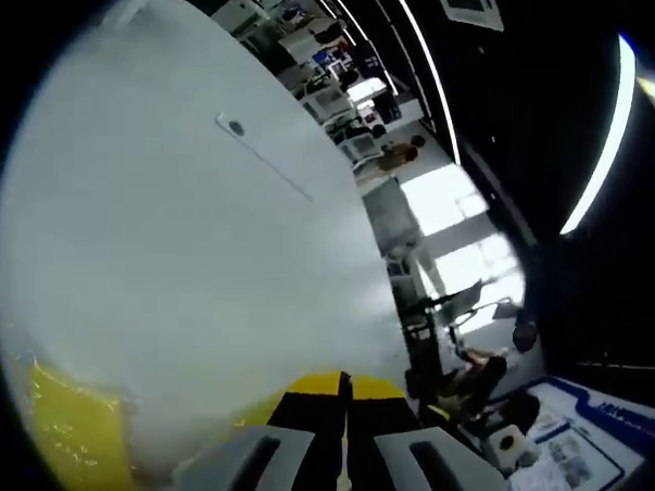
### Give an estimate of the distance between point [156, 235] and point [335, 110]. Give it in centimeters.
265.7

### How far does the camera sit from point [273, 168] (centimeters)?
43.3

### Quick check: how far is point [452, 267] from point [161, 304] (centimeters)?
485.7

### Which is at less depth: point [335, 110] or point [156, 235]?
point [156, 235]

